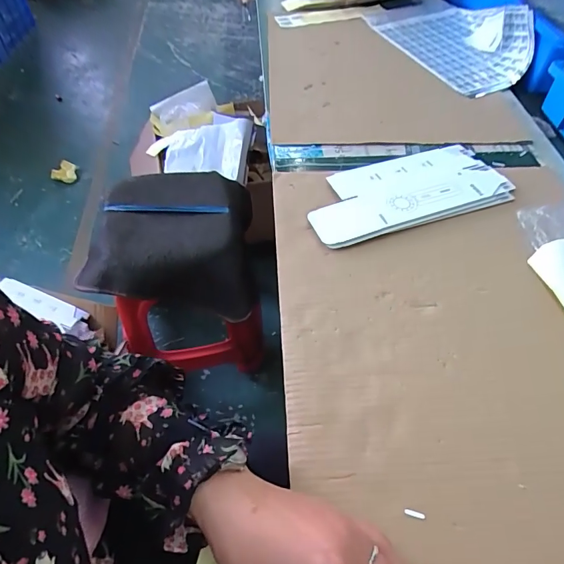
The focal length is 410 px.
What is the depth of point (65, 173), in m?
1.619
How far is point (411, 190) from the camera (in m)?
0.545
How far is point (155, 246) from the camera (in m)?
0.875
